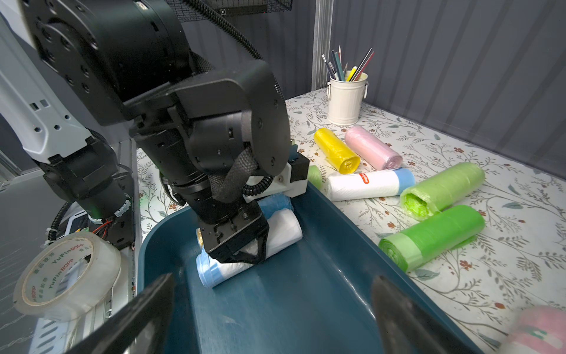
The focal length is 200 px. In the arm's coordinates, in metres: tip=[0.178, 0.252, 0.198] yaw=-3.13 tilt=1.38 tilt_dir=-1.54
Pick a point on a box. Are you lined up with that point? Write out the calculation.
Box: at (306, 291)
Going straight down, the gripper lands: below the picture
Error right in the picture ≈ 0.030 m
Error up in the picture ≈ 0.076 m
Picture right, in the arm's axes = (cos(yaw), sin(yaw)) = (cos(-3.13), sin(-3.13)) = (-1.000, -0.012)
Picture up, in the arm's axes = (-sin(yaw), cos(yaw)) = (0.012, -1.000)
Move = error right × picture right + error up × picture up = 0.030 × (-1.000, -0.012) + 0.076 × (0.012, -1.000) = (-0.029, -0.076) m
New position = tip + move = (0.178, 0.252) + (-0.029, -0.076) = (0.149, 0.176) m
Length of the move = √((-0.029)² + (-0.076)²) = 0.081 m
Lined up (within 0.02 m)? 0.081 ≥ 0.02, so no
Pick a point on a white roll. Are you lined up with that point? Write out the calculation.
White roll: at (282, 229)
Going straight down, the gripper lands: below the picture
Error right in the picture ≈ 0.001 m
Error up in the picture ≈ 0.134 m
Picture right, in the arm's axes = (cos(yaw), sin(yaw)) = (cos(-3.13), sin(-3.13)) = (-1.000, -0.012)
Picture up, in the arm's axes = (-sin(yaw), cos(yaw)) = (0.012, -1.000)
Move = error right × picture right + error up × picture up = 0.001 × (-1.000, -0.012) + 0.134 × (0.012, -1.000) = (0.001, -0.134) m
New position = tip + move = (0.178, 0.252) + (0.001, -0.134) = (0.179, 0.118) m
Length of the move = √(0.001² + (-0.134)²) = 0.134 m
Lined up (within 0.02 m)? 0.134 ≥ 0.02, so no
